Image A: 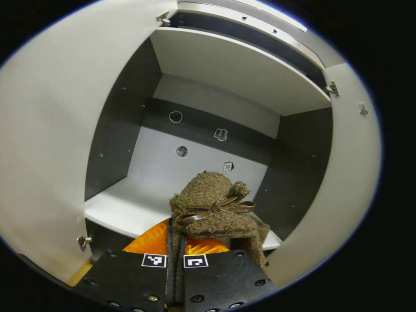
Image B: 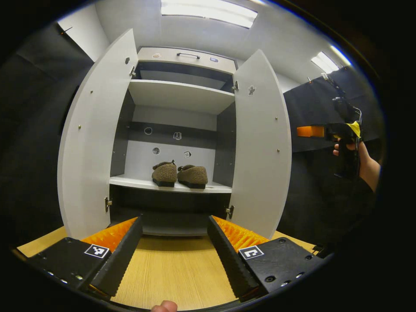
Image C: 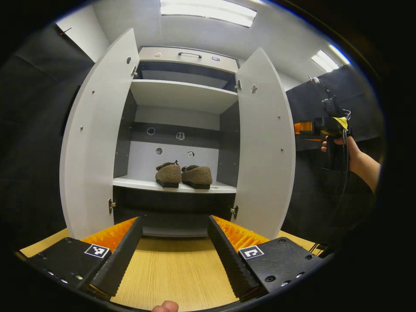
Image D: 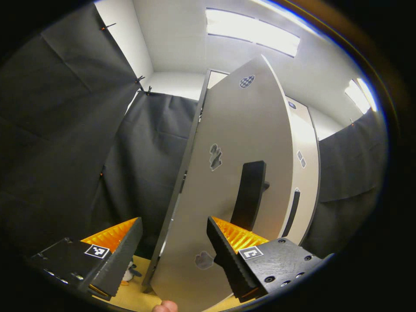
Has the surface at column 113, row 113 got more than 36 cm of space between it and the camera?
yes
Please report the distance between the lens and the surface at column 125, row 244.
~7.2 cm
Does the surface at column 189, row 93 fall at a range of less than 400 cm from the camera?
yes
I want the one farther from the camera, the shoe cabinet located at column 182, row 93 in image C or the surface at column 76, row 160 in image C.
the shoe cabinet located at column 182, row 93 in image C
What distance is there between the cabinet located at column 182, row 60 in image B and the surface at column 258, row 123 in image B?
~48.1 cm
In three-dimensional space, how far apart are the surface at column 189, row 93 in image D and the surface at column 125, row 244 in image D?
~212.3 cm
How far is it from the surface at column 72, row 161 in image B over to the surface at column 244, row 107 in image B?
~56.3 cm
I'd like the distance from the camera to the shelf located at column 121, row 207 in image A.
~22.1 cm
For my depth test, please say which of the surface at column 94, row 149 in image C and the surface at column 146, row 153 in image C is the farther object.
the surface at column 146, row 153 in image C
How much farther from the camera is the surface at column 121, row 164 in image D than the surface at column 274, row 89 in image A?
42.1 cm
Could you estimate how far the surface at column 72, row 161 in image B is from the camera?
~16.7 cm
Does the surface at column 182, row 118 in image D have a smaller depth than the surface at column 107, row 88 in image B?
no
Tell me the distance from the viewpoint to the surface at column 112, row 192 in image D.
~68.4 cm
